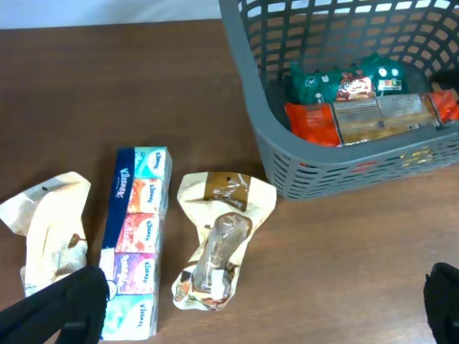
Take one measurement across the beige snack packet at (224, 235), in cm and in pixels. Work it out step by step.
True size ≈ 19.3 cm
Endpoints: (220, 309), (228, 173)
Apparent size = √((228 − 220)² + (309 − 173)²) = 136 px
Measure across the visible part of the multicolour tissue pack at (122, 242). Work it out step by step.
True size ≈ 7.4 cm
Endpoints: (103, 240), (159, 246)
Apparent size = √((159 − 103)² + (246 − 240)²) = 56 px
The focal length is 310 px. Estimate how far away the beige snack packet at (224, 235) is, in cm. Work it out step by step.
Depth = focal length × true size / apparent size = 310 × 19.3 / 136 = 44.0 cm
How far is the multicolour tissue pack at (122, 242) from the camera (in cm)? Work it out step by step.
Depth = focal length × true size / apparent size = 310 × 7.4 / 56 = 41.0 cm
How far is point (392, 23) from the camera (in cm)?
51.6
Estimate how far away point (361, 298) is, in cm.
47.5
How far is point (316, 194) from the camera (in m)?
0.483
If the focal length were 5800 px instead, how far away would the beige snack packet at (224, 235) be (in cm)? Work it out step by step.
Depth = focal length × true size / apparent size = 5800 × 19.3 / 136 = 823.1 cm
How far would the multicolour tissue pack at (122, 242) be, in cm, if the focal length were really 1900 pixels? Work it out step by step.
Depth = focal length × true size / apparent size = 1900 × 7.4 / 56 = 251.1 cm
